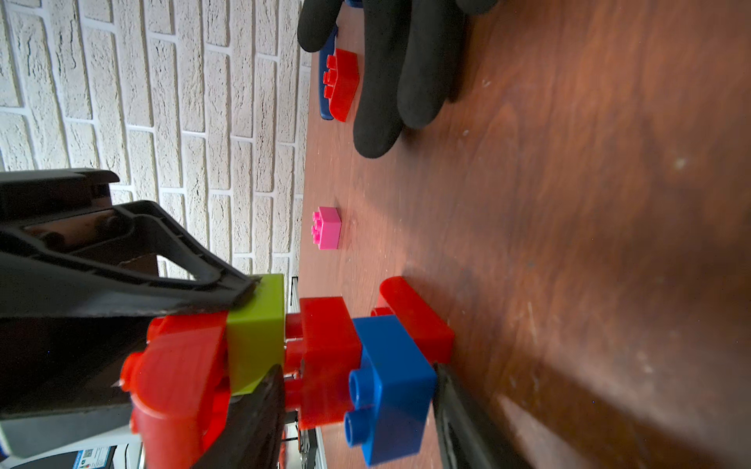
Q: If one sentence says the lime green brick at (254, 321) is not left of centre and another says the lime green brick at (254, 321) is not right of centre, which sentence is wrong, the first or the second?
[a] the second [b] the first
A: b
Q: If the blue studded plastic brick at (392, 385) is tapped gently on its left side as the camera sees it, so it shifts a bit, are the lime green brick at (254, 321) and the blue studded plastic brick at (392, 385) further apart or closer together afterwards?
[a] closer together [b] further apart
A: b
